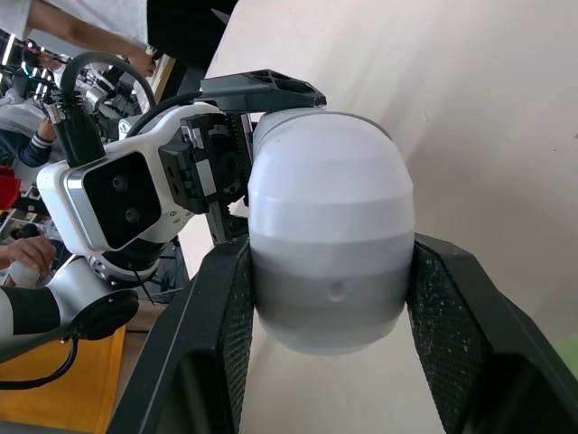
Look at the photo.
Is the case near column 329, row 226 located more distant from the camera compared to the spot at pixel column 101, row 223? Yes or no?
No

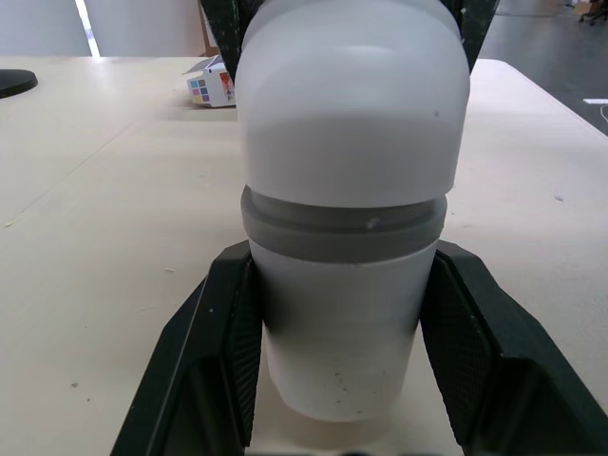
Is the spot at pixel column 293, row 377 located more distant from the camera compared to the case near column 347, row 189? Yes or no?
Yes

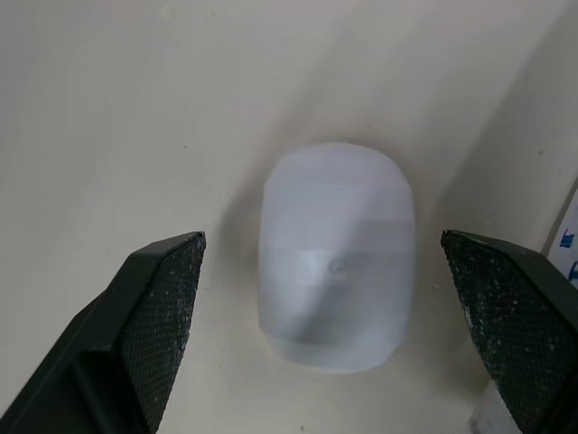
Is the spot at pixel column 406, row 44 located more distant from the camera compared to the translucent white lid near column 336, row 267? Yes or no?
Yes

